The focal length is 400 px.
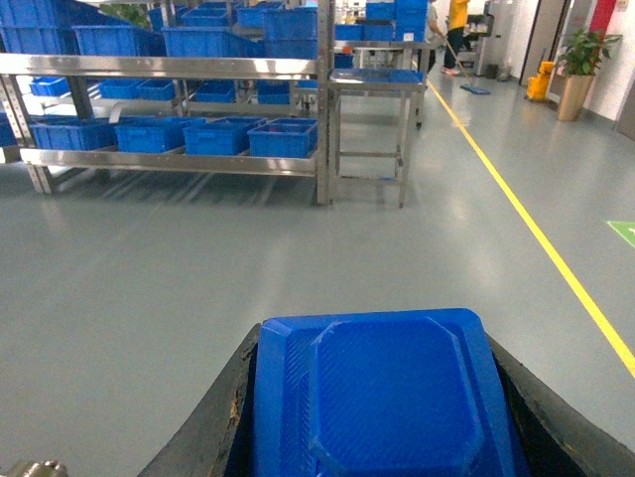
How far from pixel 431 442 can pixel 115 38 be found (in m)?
2.617

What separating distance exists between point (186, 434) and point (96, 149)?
2882 millimetres

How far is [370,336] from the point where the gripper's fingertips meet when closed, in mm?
26

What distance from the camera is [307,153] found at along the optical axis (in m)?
2.394

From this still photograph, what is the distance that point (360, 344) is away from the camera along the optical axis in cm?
7.4

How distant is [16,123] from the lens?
97.04 inches

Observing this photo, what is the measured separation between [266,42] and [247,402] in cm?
277.1

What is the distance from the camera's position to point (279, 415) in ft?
0.231

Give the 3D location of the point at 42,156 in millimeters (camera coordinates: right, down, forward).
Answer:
(-1766, -578, 2492)

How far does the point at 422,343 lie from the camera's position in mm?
74

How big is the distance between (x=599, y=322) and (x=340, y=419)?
1985 millimetres

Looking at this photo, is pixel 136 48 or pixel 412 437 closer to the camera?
pixel 412 437

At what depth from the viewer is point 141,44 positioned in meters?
2.168

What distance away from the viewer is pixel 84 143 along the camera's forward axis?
2.429 metres

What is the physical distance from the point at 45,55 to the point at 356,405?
2831 millimetres

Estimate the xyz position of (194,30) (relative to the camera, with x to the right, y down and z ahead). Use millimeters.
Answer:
(-694, -1159, 2116)

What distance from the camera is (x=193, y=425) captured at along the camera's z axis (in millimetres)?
63

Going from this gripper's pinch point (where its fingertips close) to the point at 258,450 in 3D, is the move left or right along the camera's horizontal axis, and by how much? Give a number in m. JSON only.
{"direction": "left", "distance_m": 0.021}

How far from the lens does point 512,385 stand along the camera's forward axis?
71mm

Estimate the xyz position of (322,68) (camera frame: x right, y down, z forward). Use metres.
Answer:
(-0.018, -0.996, 2.204)

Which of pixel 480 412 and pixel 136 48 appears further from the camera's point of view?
pixel 136 48

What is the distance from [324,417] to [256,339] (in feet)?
0.073

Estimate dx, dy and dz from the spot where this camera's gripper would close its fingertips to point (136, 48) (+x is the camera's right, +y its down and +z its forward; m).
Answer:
(-1.023, -1.099, 2.040)

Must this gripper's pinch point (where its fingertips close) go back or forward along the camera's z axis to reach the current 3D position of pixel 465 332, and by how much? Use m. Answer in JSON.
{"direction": "back", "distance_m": 0.022}
